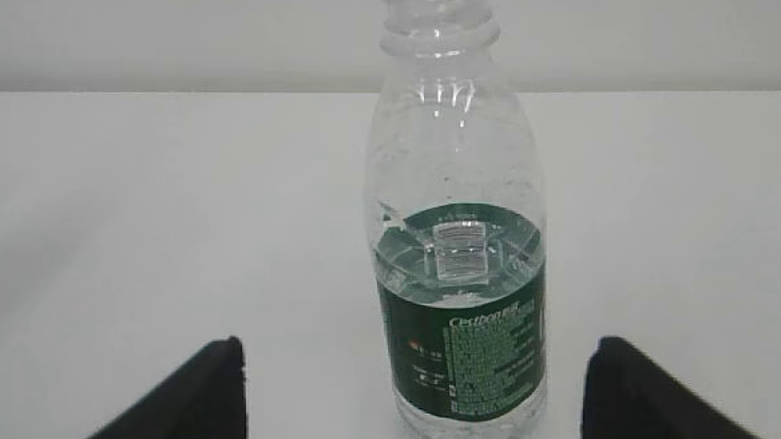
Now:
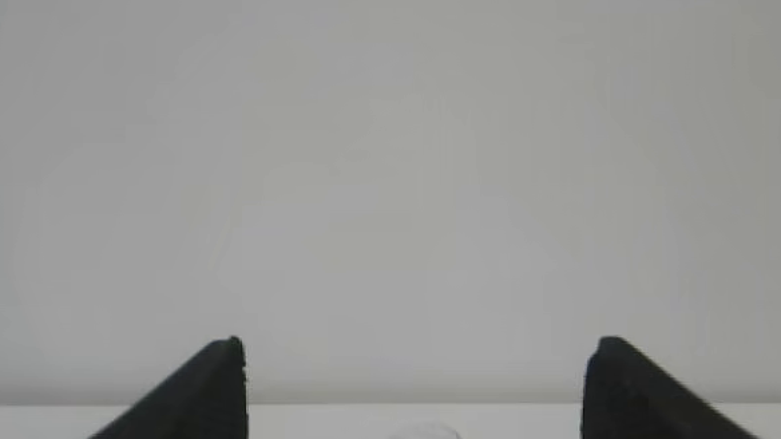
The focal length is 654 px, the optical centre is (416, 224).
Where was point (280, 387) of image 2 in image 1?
[282, 88]
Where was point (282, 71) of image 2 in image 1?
out of view
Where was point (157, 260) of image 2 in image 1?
out of view
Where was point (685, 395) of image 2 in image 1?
on the gripper
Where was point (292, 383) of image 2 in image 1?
[295, 84]
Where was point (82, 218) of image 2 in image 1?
out of view
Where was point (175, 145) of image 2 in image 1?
out of view
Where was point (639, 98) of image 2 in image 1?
out of view
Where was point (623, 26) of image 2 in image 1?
out of view
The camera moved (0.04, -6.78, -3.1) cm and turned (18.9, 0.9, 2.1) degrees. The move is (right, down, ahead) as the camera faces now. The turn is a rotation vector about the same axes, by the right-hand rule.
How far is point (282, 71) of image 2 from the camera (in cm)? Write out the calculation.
In image 1: out of view, so can't triangulate
Depth ≈ 46.1 cm
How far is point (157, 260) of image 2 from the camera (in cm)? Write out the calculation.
In image 1: out of view, so can't triangulate
Depth ≈ 53.2 cm
